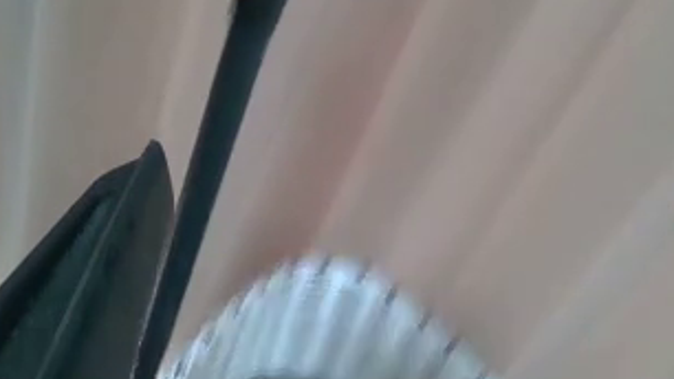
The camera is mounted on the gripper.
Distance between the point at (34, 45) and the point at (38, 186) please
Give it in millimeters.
171 mm

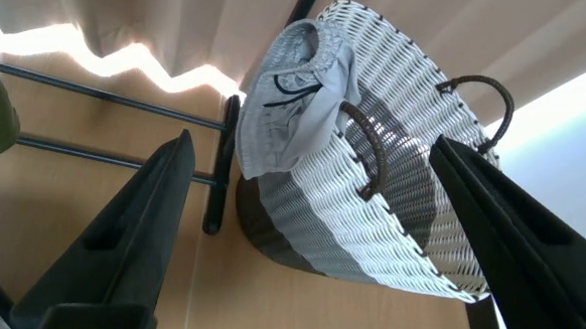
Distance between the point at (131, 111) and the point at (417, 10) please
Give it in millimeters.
687 mm

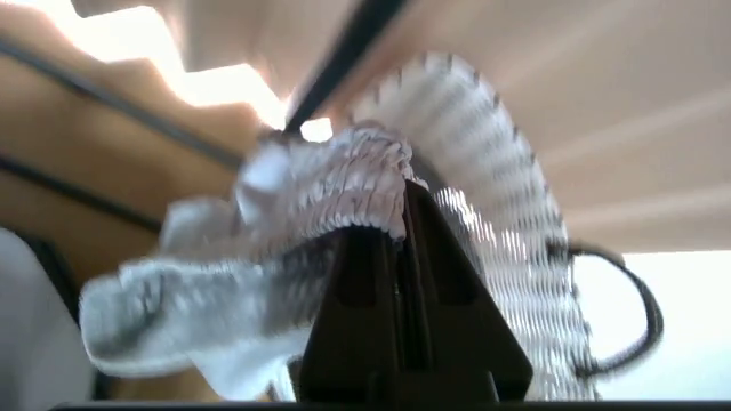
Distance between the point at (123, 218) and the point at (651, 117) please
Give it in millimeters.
769 mm

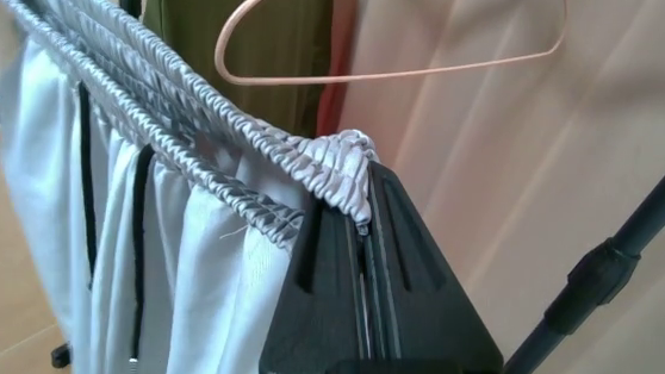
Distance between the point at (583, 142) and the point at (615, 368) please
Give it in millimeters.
343 mm

